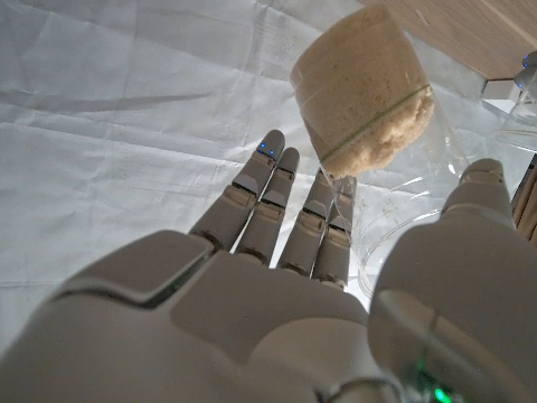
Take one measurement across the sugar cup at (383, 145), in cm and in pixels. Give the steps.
Physical span ≈ 5.8 cm
Edge pixels: (321, 165), (449, 126)
Span in the image = √((449 - 321)² + (165 - 126)²) = 134 px
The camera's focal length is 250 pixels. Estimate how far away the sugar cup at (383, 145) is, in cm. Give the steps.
Distance from the camera = focal length × physical span / span in the image = 250 × 5.8 / 134 = 10.8 cm
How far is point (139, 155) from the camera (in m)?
0.41
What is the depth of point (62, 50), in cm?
34.1
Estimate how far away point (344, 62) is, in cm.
10.7
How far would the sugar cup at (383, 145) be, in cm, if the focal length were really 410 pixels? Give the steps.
Distance from the camera = focal length × physical span / span in the image = 410 × 5.8 / 134 = 17.7 cm
